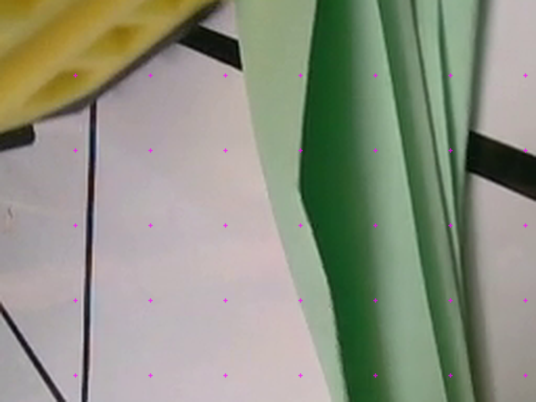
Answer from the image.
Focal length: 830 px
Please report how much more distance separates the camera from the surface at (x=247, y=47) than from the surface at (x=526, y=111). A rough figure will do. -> ~4cm.
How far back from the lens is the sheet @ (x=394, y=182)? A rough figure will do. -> ~9cm.
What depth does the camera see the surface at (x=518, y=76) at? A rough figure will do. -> ~8cm.
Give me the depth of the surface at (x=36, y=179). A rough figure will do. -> ~21cm.
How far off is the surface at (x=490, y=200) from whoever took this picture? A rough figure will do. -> ~8cm.
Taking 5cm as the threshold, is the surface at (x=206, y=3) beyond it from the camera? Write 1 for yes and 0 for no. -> 1
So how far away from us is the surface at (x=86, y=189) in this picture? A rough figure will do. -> ~18cm.
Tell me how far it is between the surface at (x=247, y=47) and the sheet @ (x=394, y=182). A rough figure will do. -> ~3cm.
